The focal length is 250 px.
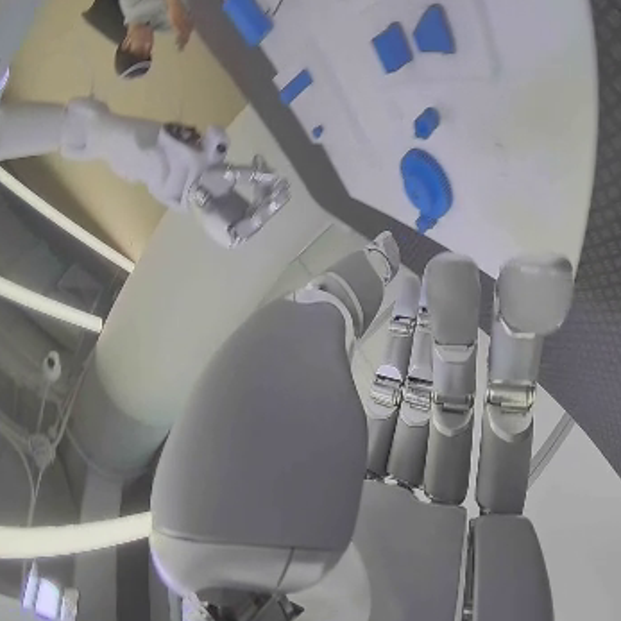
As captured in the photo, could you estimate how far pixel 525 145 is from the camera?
93mm

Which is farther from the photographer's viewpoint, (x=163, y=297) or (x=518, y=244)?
(x=163, y=297)

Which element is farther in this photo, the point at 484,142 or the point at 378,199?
the point at 378,199

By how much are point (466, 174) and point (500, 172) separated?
3.3 cm

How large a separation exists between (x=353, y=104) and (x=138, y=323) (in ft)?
4.332

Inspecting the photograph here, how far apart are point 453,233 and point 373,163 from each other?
0.400ft

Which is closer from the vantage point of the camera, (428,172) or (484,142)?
(484,142)

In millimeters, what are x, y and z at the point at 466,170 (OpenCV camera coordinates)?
(115, -89, 152)

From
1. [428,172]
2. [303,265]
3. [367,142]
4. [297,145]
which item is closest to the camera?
[428,172]

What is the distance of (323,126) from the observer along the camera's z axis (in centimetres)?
31.0

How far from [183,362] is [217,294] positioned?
395 millimetres

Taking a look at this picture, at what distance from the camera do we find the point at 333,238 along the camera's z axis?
5.320 ft

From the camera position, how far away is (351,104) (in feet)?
0.747

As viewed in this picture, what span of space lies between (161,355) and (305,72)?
1352 millimetres

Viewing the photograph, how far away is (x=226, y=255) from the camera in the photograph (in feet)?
3.786

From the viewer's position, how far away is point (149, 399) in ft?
4.283

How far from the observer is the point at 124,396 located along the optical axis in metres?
1.238

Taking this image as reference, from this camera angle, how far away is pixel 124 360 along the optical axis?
45.83 inches

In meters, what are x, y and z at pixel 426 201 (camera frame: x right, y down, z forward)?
(0.103, -0.082, 0.198)

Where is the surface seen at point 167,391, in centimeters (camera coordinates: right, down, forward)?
(-88.1, 37.0, 132.4)

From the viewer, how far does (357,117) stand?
0.774 feet

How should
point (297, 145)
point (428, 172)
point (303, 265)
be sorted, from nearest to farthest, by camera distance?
point (428, 172)
point (297, 145)
point (303, 265)
